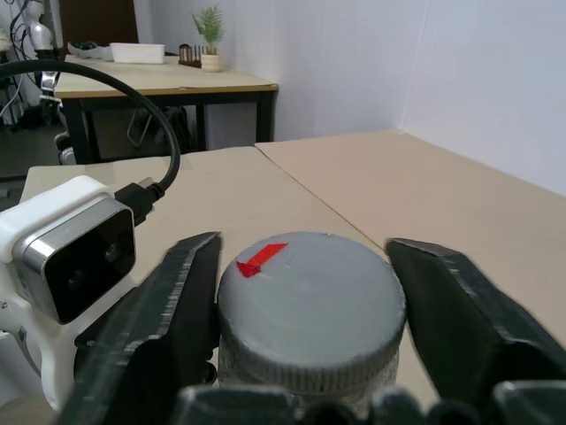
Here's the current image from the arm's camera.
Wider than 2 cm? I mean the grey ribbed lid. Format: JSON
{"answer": true}
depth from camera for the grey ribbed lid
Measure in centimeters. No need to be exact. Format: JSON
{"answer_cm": 7}
